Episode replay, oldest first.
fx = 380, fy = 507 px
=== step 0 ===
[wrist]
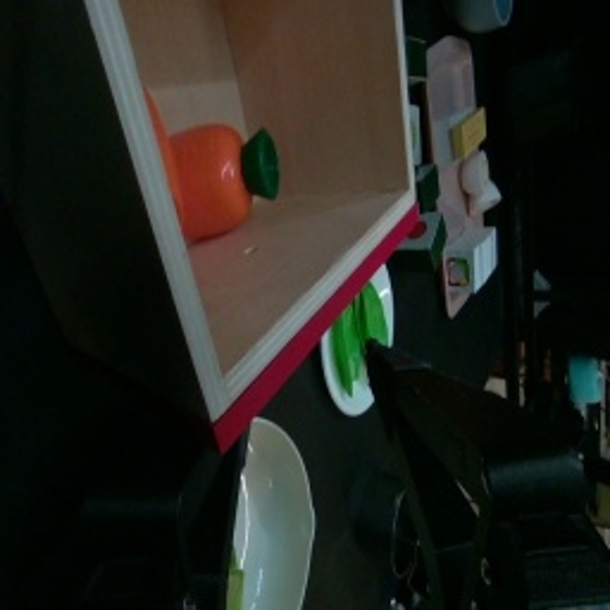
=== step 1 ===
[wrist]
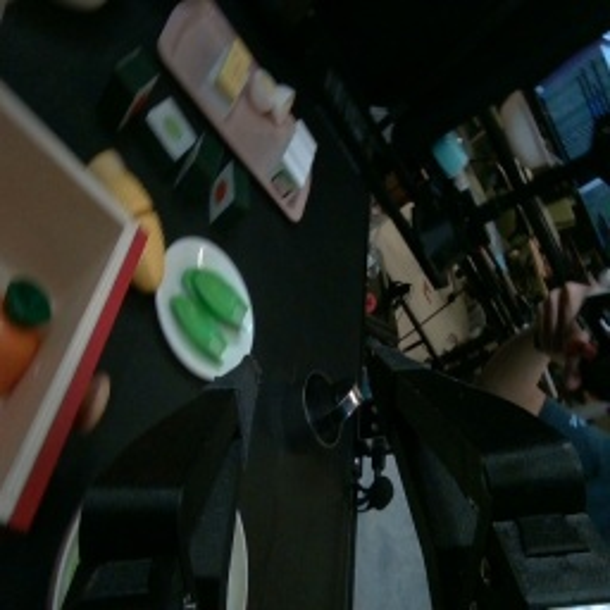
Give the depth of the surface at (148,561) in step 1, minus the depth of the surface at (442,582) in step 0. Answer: -3.0 cm.
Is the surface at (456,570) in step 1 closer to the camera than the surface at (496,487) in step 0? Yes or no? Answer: No.
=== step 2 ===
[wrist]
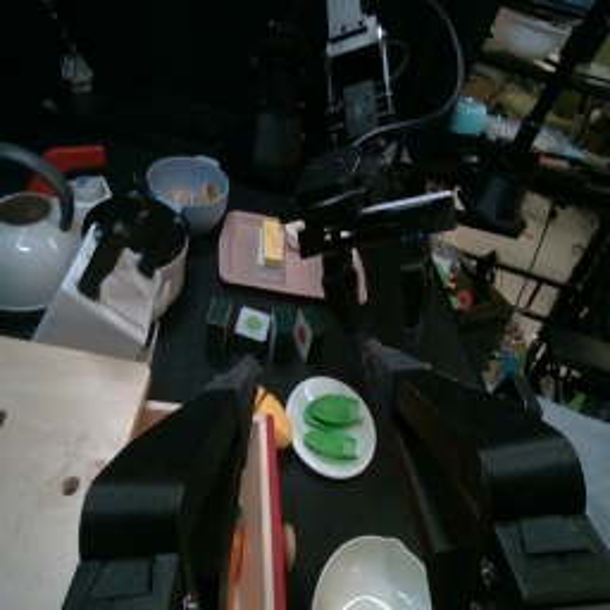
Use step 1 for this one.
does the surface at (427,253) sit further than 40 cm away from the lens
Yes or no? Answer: Yes.
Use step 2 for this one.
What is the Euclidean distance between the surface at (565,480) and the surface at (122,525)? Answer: 8.5 cm.
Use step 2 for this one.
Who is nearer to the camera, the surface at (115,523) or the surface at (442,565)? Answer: The surface at (115,523).
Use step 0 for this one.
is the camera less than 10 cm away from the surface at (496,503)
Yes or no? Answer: Yes.
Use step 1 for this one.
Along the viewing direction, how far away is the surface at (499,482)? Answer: 7.1 cm.
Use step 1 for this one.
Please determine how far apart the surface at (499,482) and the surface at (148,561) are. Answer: 6.7 cm.
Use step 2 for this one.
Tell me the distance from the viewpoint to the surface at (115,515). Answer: 6.9 cm.
